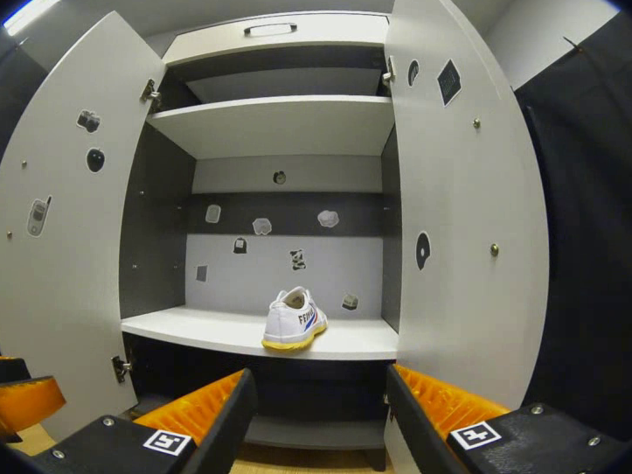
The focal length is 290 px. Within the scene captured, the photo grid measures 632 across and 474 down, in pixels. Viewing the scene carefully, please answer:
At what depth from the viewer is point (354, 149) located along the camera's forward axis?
653 millimetres

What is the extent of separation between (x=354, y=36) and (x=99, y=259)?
2.157 feet

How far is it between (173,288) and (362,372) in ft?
1.724

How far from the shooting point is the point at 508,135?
0.398 feet

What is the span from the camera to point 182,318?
51.4 centimetres

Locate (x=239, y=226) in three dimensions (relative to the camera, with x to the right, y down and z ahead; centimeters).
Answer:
(-19.4, -2.9, 69.2)

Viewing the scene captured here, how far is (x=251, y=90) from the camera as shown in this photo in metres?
0.607

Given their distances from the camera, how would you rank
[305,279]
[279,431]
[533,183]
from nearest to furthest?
[533,183] < [279,431] < [305,279]

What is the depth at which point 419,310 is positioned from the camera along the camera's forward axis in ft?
0.936

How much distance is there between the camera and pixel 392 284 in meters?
0.552

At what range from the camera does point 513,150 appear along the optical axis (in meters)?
0.119

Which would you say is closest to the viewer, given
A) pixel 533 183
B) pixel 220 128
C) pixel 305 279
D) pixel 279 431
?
pixel 533 183

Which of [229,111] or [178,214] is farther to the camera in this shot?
[178,214]

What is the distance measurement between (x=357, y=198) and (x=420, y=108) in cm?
42.0

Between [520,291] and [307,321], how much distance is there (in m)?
0.317

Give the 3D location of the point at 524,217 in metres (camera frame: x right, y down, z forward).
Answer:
(0.108, -0.012, 0.114)

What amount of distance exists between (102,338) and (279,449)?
1.226 feet

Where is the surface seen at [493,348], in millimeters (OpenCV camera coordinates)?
(107, 76, 131)

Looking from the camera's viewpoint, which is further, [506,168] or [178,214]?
[178,214]

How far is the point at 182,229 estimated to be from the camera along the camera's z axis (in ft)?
2.168

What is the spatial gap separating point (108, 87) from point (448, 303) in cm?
58.1

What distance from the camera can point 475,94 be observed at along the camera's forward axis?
0.484 ft

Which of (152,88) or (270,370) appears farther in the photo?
(270,370)
